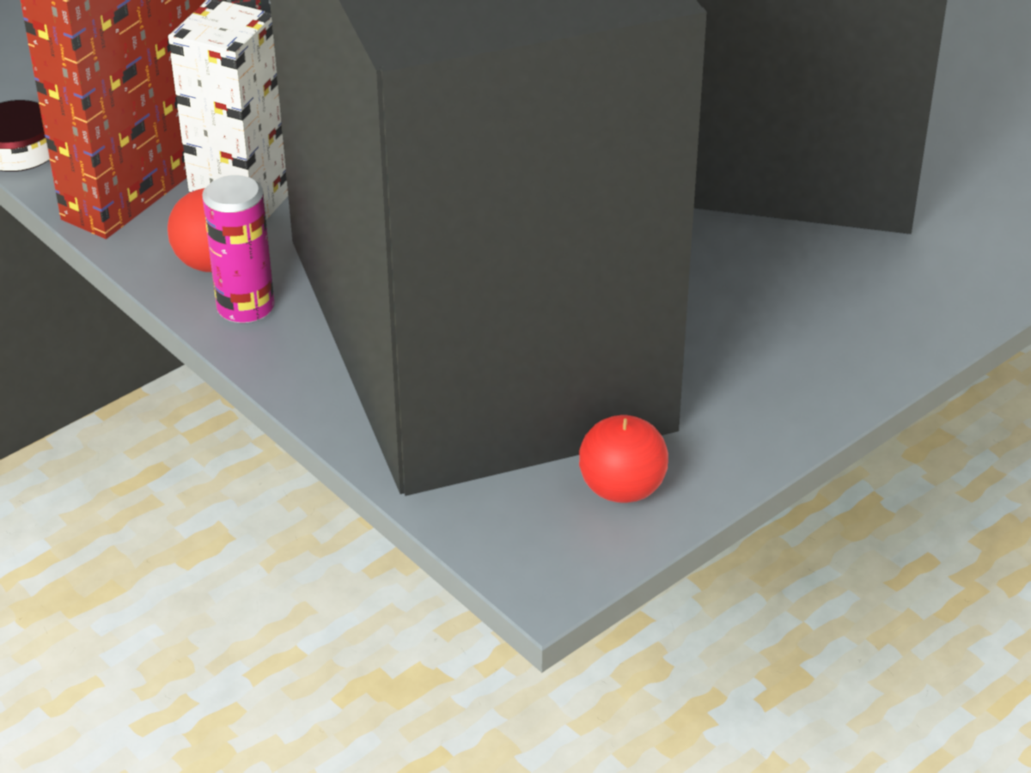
1. 140 cm — is the can @ 239,248 closer than that to the camera? Answer yes or no.
No.
2. Which is the closer of the two, the box @ 229,98 or the spot at pixel 102,728?
The box @ 229,98 is nearer the lens.
3. what is distance of the spot at pixel 634,438 to the camera
168 cm.
4. what is distance of the spot at pixel 948,418 to the camera
It's 273 cm away.
5. How far from the camera would you say the spot at pixel 442,465 is?
The spot at pixel 442,465 sits about 172 cm away.
6. The spot at pixel 703,208 is how far from the camera?
Close to 202 cm.
